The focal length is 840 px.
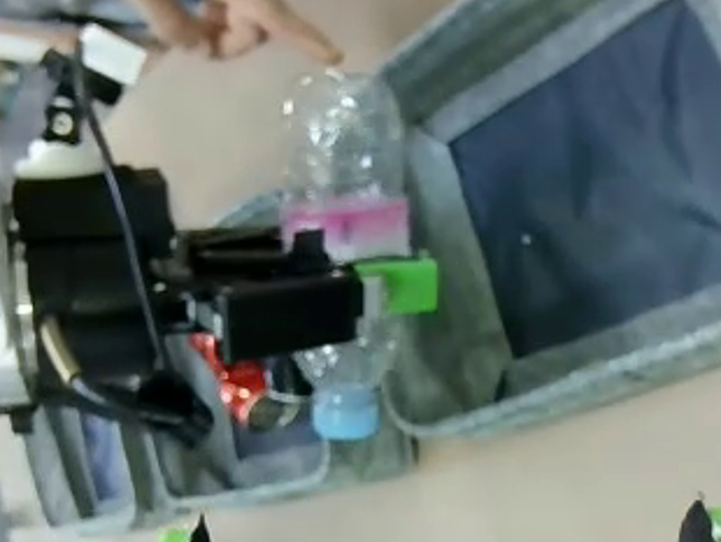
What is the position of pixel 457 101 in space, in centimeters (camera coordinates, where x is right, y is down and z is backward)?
(6.5, -11.5, -56.9)

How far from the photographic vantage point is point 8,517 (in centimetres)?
190.1

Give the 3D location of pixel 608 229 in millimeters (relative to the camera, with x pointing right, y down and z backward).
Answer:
(146, -26, -491)

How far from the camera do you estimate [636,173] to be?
475mm

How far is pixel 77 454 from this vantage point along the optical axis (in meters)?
1.080

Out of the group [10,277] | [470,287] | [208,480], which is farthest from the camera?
[208,480]

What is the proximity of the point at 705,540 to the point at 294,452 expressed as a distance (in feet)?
2.058

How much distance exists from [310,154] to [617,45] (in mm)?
220

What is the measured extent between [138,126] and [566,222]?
0.602m

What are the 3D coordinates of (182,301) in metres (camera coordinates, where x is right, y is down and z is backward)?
(-0.071, 0.012, -0.337)

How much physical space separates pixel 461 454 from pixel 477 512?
43 millimetres

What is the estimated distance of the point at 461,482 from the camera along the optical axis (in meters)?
0.593

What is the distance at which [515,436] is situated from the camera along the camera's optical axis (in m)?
0.557

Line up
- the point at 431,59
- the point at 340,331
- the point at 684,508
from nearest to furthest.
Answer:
the point at 340,331 < the point at 684,508 < the point at 431,59

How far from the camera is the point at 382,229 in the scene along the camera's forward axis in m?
0.367

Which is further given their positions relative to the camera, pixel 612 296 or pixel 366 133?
pixel 612 296

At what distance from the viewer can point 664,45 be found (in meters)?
0.457

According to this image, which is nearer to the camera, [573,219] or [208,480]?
[573,219]

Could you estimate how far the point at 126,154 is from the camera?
3.213 feet

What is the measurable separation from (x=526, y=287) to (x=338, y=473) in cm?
18.4

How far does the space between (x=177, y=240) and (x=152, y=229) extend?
0.051ft

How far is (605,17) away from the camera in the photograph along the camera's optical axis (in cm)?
47.9

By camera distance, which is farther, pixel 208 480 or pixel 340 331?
pixel 208 480
